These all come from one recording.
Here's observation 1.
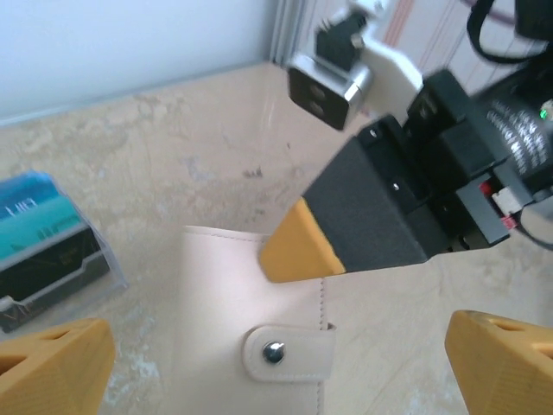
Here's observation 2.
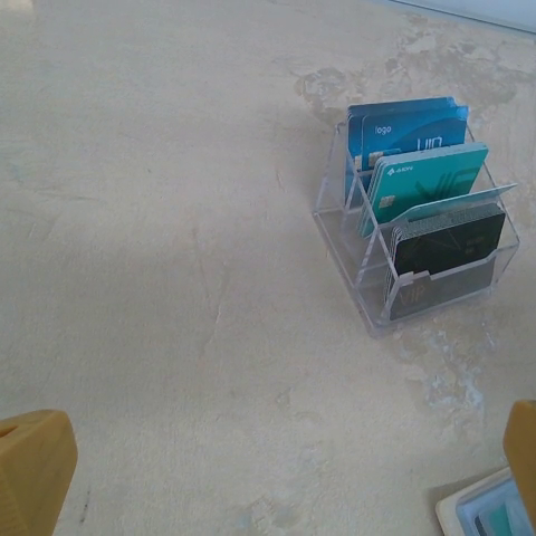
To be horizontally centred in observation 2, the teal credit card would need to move left.
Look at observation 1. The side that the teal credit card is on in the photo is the left.
